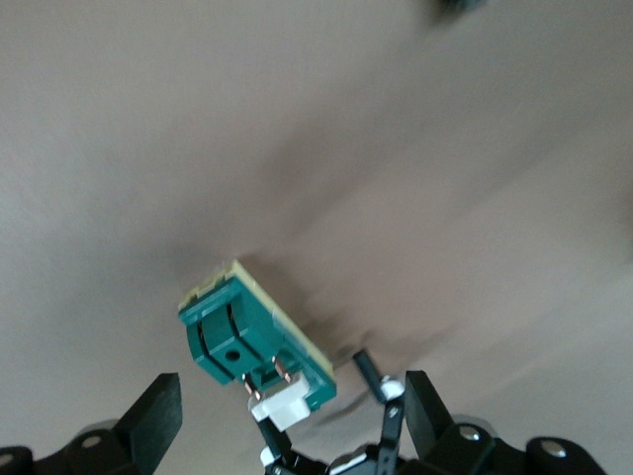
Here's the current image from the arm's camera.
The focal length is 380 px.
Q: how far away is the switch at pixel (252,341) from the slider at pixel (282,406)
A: Looks like 5.2 centimeters.
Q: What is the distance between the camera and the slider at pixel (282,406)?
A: I'd estimate 23.4 centimeters.
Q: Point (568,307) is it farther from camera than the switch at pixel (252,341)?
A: yep
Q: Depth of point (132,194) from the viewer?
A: About 21.6 centimeters from the camera.
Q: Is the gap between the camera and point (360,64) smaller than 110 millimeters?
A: nope
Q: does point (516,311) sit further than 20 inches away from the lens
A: nope
